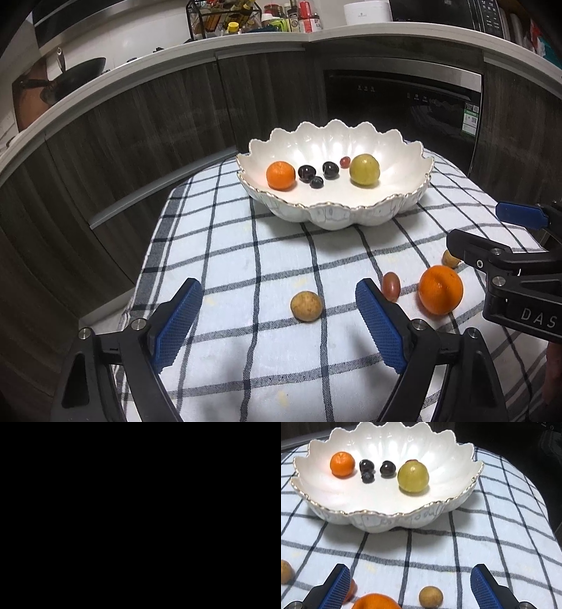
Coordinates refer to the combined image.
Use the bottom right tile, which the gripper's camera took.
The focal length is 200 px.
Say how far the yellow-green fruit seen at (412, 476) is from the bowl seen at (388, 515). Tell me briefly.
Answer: Roughly 0.111 m in a straight line.
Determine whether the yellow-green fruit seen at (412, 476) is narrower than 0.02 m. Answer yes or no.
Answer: no
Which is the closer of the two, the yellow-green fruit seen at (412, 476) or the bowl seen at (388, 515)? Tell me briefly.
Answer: Pretty sure it's the bowl.
